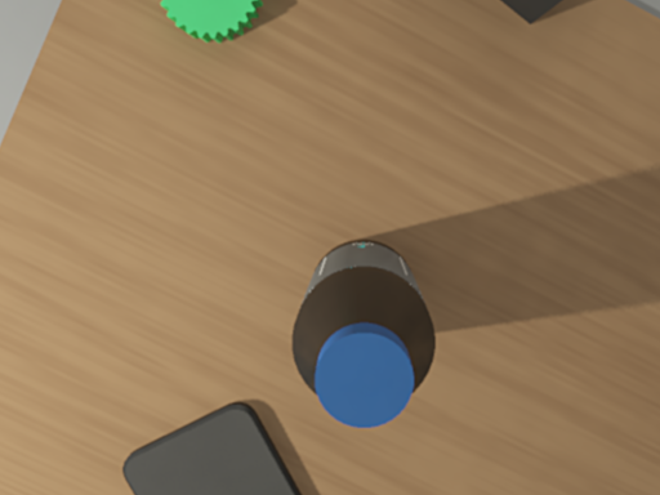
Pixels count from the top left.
- the bottle at column 364, row 331-the gear at column 213, row 8 closer to camera: the bottle
- the phone at column 223, row 486 camera distance: 38.0 cm
- Euclidean the phone at column 223, row 486–the gear at column 213, row 8: 23.3 cm
- camera depth of the spot at pixel column 493, row 286: 37.0 cm
- the bottle at column 364, row 331 distance from the spot at pixel column 58, row 489: 24.8 cm
- the spot at pixel column 440, row 386 / the spot at pixel column 493, row 286 distance: 5.7 cm
